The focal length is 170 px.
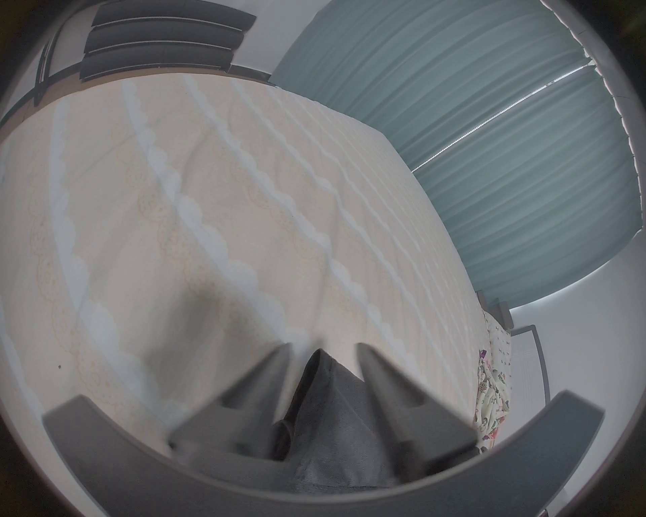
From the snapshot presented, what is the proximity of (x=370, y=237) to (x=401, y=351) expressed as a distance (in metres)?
0.149

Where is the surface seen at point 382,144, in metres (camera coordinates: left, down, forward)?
(-0.276, -0.530, 0.698)

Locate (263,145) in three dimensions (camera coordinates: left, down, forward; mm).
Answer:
(66, -126, 169)

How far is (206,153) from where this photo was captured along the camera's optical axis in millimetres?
117

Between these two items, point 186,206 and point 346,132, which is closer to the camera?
point 186,206

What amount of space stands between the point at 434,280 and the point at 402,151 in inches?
50.76

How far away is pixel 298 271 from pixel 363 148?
0.438 meters

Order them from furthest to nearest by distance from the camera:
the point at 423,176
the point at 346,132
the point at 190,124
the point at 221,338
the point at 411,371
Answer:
1. the point at 423,176
2. the point at 346,132
3. the point at 411,371
4. the point at 190,124
5. the point at 221,338

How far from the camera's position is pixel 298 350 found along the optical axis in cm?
10.6

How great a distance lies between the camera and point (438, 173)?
112.6 cm

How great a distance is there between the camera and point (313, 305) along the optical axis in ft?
0.421

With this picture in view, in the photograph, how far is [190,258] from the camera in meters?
0.085

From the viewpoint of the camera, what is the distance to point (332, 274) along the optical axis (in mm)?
156

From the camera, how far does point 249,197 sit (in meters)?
0.131

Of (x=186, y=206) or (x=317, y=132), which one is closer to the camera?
(x=186, y=206)

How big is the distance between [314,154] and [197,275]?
0.739ft

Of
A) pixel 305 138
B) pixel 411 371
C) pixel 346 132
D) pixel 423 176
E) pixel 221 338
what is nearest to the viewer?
pixel 221 338

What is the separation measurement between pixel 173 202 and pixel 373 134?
2.800 ft

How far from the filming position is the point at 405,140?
113.3 cm

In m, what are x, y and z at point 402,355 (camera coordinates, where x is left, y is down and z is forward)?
(-0.093, 0.114, 0.177)

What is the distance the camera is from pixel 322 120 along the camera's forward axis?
32.5 centimetres

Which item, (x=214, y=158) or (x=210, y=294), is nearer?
(x=210, y=294)

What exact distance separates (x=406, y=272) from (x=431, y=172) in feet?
4.404
